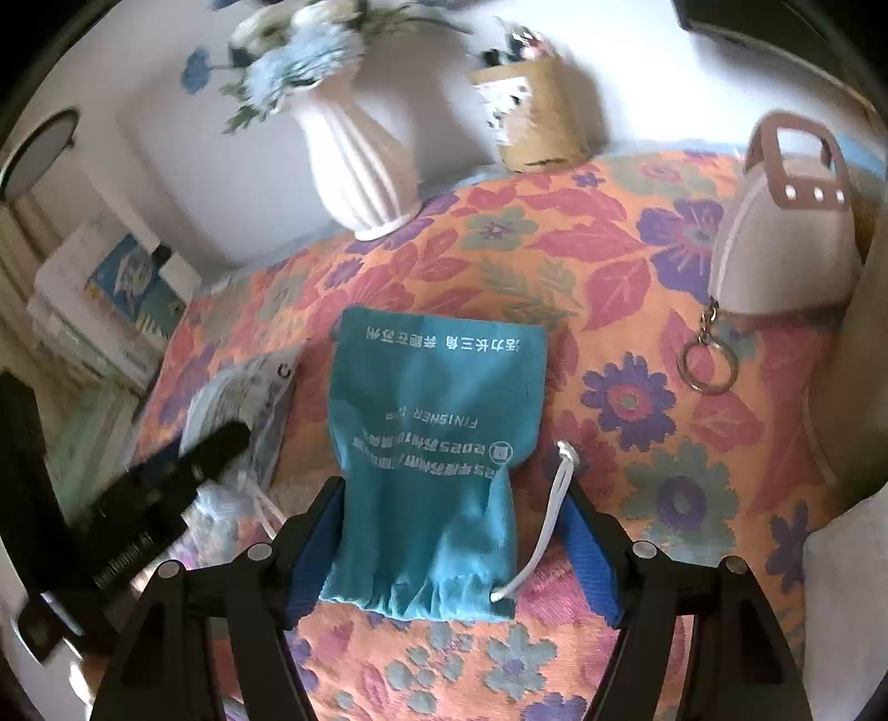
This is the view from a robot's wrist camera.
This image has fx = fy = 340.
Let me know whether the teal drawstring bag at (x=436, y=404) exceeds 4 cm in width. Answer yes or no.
yes
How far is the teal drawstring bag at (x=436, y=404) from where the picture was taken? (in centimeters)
13.7 cm or so.
